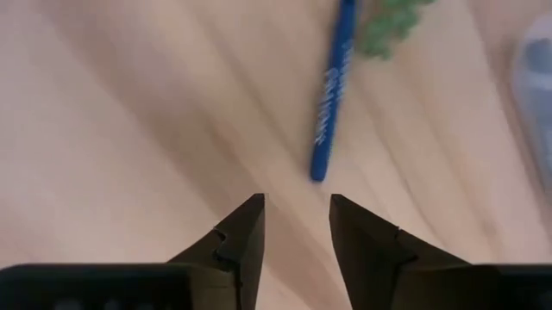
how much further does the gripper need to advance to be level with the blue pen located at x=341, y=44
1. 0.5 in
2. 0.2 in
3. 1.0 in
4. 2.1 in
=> 3
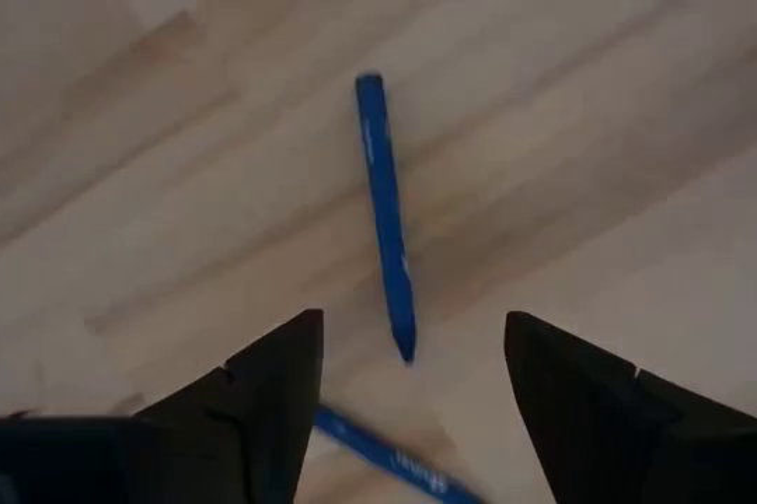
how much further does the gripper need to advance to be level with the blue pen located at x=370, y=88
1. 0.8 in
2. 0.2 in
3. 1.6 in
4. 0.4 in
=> 3
